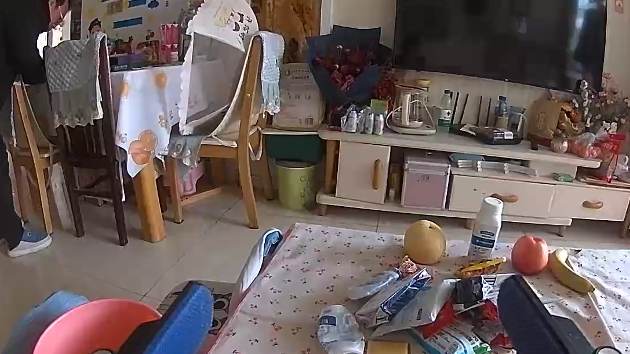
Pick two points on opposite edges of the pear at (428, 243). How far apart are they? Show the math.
Physical span ≈ 8.2 cm
Opposite edges: (403, 243), (447, 243)
Apparent span = 447 - 403 = 44 px
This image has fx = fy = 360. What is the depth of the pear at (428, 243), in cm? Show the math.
Depth = focal length × physical span / apparent span = 360 × 8.2 / 44 = 67.1 cm
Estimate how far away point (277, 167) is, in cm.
182.8
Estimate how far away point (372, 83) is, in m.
1.69
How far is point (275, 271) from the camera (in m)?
0.60
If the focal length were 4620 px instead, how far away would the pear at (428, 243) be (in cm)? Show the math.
Depth = focal length × physical span / apparent span = 4620 × 8.2 / 44 = 861.0 cm
